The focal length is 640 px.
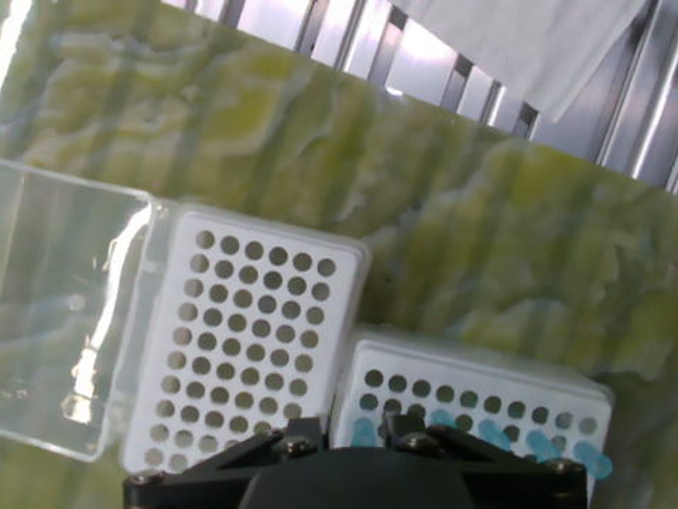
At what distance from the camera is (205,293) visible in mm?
267

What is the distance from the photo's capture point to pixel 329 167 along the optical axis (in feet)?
1.046

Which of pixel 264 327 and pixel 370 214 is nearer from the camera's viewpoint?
pixel 264 327

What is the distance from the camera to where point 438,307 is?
1.056 feet

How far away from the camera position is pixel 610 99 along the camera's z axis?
0.318 meters

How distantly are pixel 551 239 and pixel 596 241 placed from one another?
0.023m

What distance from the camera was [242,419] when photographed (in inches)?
10.72

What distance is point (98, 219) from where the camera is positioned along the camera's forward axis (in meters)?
0.321

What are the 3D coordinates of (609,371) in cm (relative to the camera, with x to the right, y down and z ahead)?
(13.8, 6.0, 32.2)

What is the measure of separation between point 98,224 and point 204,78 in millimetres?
89

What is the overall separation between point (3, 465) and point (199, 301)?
15.2cm

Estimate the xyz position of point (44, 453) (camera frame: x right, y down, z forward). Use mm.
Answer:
(-147, 99, 329)

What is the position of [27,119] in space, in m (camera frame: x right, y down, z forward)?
(-0.151, -0.066, 0.319)

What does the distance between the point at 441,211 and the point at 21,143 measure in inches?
8.21

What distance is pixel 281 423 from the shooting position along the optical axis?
26.9 centimetres

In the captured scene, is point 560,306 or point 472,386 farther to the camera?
point 560,306

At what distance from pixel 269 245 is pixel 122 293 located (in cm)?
10.0

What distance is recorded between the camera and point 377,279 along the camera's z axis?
1.055 feet

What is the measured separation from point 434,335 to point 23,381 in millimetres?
206

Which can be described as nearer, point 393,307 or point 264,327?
point 264,327

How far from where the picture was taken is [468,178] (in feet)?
1.044
